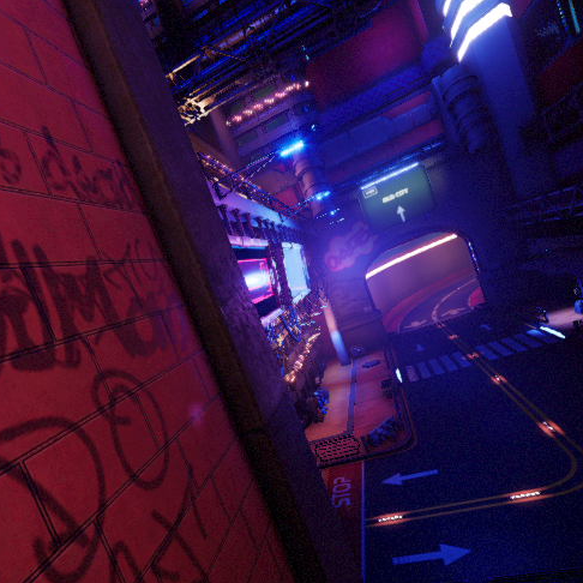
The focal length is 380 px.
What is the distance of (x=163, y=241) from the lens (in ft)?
12.9

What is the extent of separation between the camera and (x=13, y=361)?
1.88 m

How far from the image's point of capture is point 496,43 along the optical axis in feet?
137

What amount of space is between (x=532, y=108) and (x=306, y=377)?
33.7m

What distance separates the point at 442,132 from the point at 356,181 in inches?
407

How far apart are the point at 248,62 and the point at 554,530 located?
25757 millimetres

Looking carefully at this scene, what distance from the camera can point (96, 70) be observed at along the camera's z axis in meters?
3.89

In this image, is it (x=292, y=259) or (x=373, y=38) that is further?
(x=373, y=38)

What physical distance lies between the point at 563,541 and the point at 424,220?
3702cm

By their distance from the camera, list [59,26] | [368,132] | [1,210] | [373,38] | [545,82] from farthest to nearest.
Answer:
[373,38], [368,132], [545,82], [59,26], [1,210]

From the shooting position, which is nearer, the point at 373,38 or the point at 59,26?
the point at 59,26

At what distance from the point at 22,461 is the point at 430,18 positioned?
60271 millimetres

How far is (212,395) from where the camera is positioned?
3.78 metres

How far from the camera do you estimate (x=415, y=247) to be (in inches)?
2980

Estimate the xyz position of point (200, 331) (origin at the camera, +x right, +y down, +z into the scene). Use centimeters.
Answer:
(-97, 44, 397)

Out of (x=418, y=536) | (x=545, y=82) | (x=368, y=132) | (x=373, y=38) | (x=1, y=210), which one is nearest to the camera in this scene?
(x=1, y=210)

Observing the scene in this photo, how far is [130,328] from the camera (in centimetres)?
292

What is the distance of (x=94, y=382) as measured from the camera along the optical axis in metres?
2.35

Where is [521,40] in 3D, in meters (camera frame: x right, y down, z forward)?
(21.25, -23.28, 40.50)

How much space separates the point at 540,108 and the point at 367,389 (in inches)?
1242

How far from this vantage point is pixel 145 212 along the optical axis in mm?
3872

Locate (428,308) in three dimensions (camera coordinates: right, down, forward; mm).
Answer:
(20878, 3028, 61456)

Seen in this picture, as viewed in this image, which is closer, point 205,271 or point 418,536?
point 205,271
